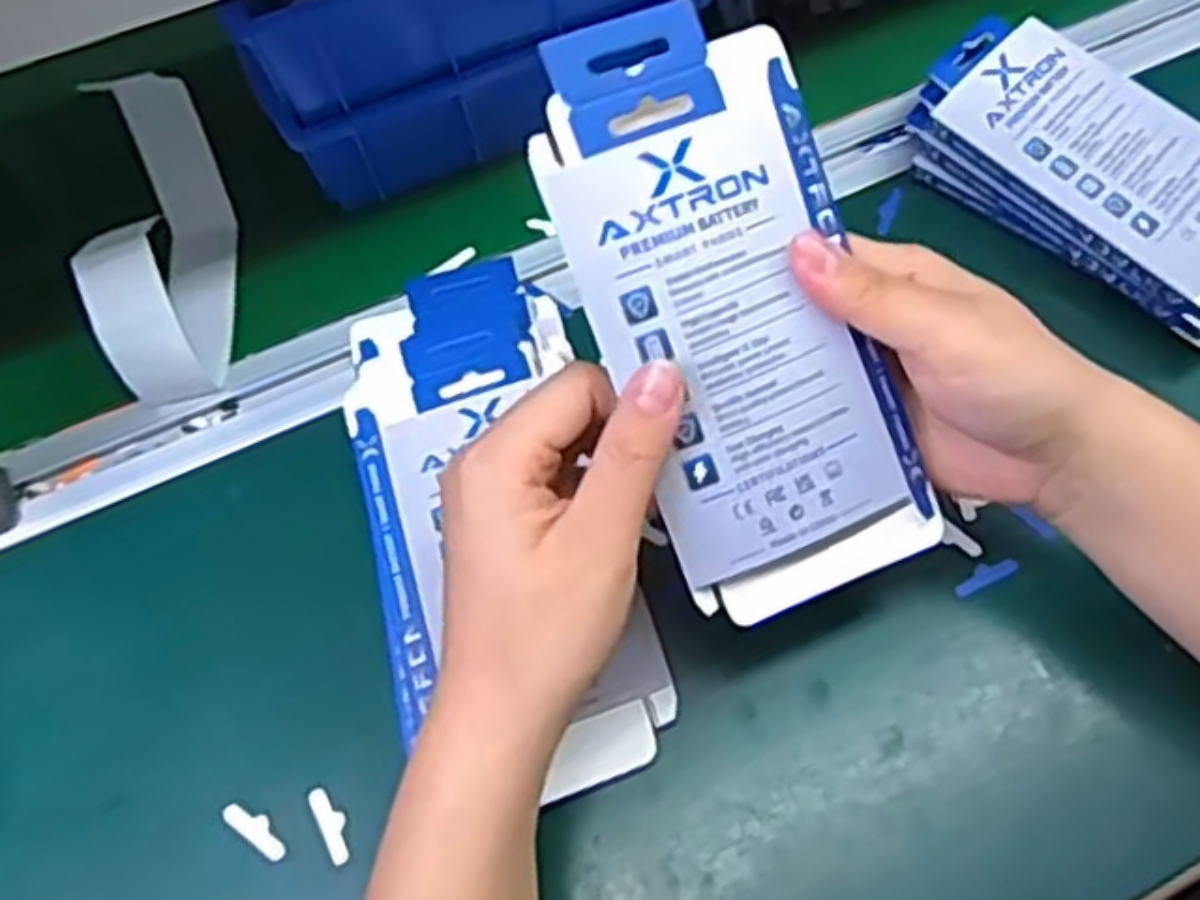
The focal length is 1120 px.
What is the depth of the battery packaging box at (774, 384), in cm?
34.8
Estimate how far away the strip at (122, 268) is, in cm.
47.6
